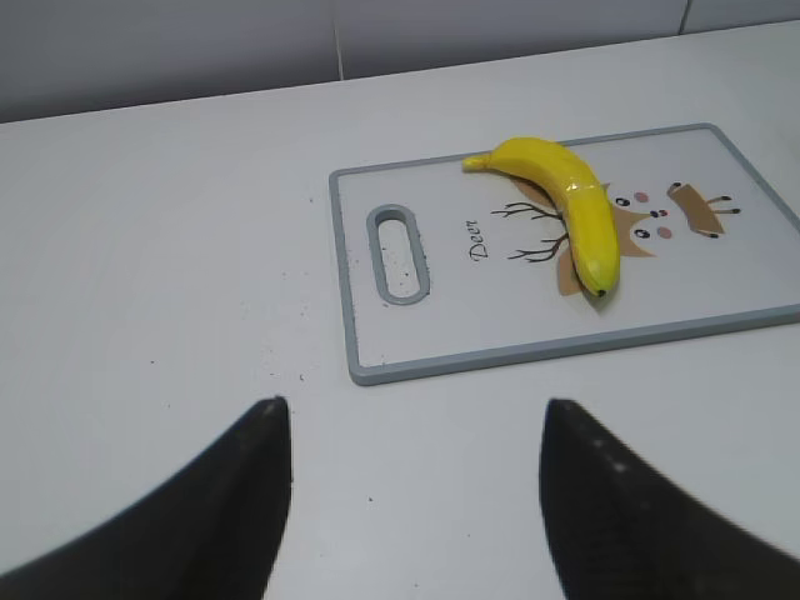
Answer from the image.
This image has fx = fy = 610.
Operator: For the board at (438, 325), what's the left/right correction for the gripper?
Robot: Right: 2.0 cm.
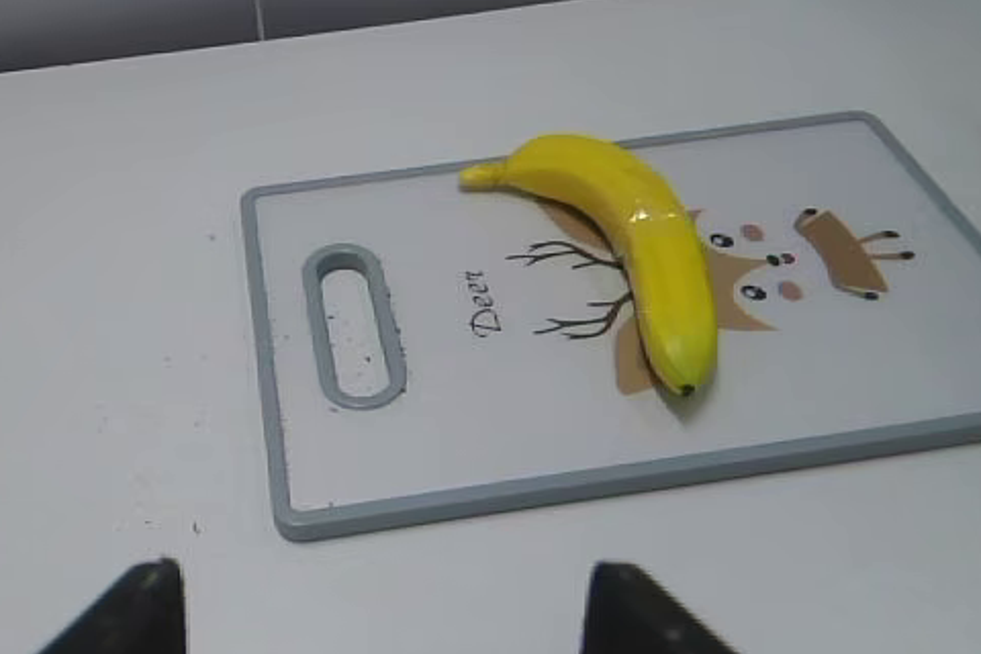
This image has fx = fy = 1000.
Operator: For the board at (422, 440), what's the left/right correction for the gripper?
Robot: Right: 2.1 cm.
